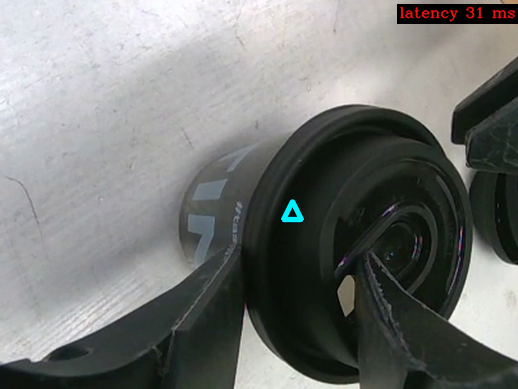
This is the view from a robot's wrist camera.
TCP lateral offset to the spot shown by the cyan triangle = left by 0.001 m
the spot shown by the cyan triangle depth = 0.137 m
